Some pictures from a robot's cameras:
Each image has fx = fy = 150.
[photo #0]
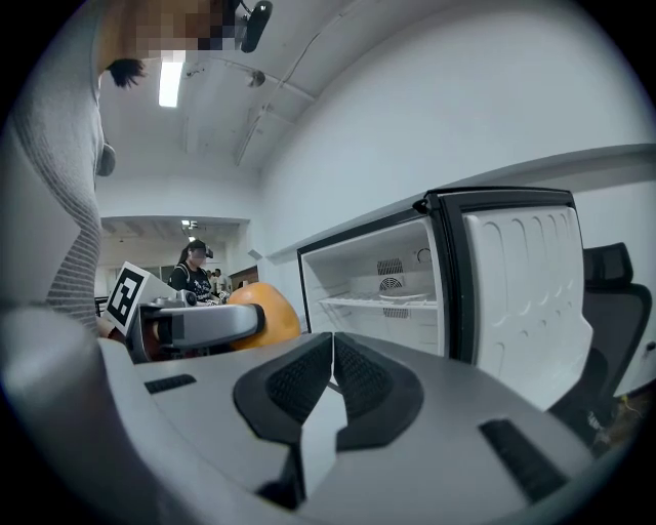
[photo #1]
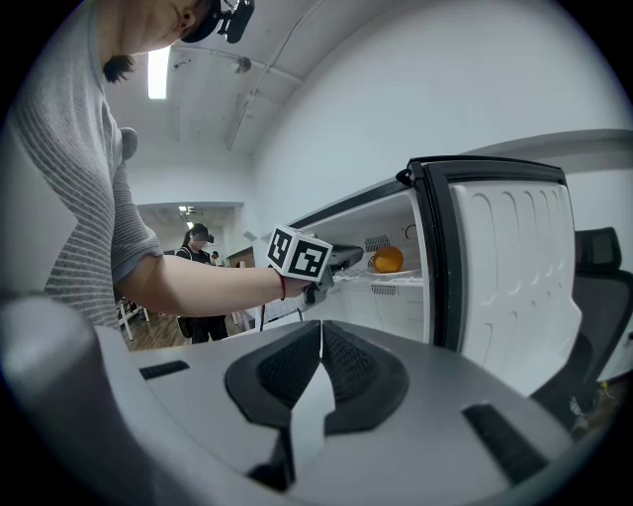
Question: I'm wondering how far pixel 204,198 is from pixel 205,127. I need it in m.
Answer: approximately 1.254 meters

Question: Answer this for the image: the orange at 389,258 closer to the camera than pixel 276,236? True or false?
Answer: false

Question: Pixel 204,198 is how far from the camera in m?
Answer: approximately 2.000 meters

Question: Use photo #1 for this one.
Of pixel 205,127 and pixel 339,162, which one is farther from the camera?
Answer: pixel 205,127

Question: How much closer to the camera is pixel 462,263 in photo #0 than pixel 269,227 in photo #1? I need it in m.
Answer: 1.942 meters

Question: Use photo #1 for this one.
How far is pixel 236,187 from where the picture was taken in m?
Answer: approximately 2.346 meters

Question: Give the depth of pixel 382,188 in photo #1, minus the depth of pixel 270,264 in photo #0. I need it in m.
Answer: -2.130 meters

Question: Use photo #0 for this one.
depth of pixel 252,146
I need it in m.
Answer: approximately 2.033 meters

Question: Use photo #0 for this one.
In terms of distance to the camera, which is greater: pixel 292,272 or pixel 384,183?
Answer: pixel 292,272

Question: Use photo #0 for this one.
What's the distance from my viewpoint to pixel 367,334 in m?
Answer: approximately 0.550 meters

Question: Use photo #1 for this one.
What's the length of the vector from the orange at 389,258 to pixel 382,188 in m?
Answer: approximately 0.158 meters

